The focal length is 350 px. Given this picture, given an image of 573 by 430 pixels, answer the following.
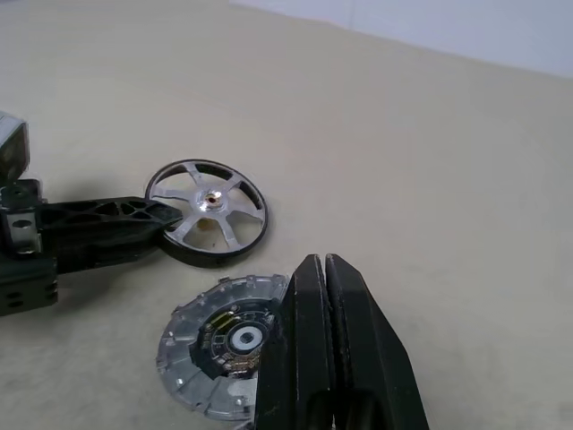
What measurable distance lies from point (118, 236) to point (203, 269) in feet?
0.17

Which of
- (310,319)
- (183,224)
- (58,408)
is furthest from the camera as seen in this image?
(183,224)

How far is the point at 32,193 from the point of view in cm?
16.2

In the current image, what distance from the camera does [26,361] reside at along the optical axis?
0.546 feet

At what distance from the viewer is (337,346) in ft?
0.23

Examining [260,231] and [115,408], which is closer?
[115,408]

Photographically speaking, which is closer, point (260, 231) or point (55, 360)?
point (55, 360)

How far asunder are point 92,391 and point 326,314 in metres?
0.14

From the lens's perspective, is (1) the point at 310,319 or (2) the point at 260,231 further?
(2) the point at 260,231

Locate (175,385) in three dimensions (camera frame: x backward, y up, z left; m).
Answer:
(-0.152, -0.073, 0.046)

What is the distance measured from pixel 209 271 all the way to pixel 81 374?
79 millimetres

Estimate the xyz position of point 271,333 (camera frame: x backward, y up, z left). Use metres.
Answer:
(-0.071, -0.024, 0.002)

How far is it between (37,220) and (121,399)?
8.9 centimetres

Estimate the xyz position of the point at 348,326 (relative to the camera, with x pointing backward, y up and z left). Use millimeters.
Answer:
(-70, -22, -13)

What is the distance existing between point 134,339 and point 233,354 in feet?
0.18

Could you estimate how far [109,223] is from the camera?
0.597 ft

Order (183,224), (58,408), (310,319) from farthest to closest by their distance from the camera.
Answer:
(183,224) → (58,408) → (310,319)

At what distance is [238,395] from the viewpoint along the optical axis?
147 millimetres

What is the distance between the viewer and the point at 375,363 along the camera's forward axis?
6.4 centimetres

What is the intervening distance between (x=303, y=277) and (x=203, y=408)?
9.5 cm

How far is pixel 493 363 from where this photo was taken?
18.2 centimetres

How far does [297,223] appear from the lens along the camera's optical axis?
0.25m

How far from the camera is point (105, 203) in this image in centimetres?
18.9
